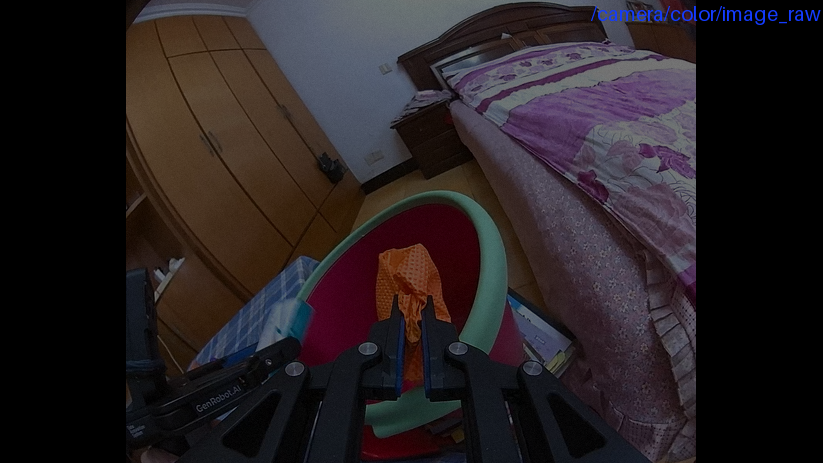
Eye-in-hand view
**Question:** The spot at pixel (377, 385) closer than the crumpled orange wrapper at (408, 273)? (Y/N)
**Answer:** Y

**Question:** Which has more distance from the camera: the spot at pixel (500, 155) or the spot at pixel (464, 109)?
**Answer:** The spot at pixel (464, 109) is further away.

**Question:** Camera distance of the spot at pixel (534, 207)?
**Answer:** Approximately 39.6cm.

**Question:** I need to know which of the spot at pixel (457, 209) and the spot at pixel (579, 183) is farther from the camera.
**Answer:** The spot at pixel (579, 183) is the farther one.

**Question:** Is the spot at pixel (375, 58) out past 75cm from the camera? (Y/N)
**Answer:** Y

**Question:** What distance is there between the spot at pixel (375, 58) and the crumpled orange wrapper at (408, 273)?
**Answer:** It's about 211.3cm.

